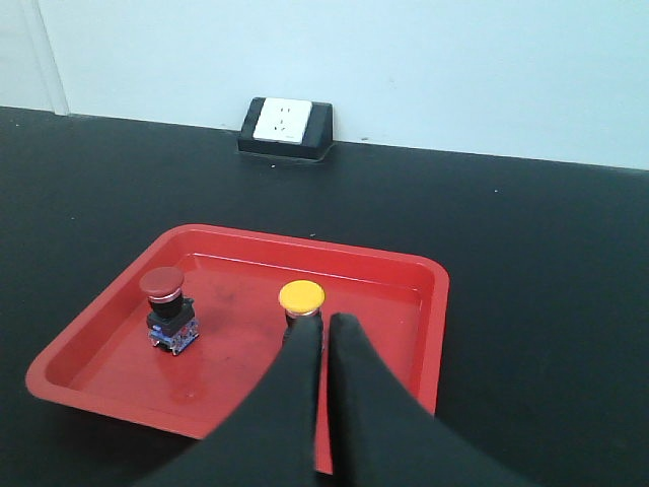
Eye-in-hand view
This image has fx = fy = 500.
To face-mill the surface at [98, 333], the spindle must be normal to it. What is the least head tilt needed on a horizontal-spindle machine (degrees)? 17 degrees
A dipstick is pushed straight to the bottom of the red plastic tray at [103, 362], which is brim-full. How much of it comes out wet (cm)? 3cm
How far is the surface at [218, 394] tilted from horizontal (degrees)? 2 degrees
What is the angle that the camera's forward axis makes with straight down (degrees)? 56 degrees
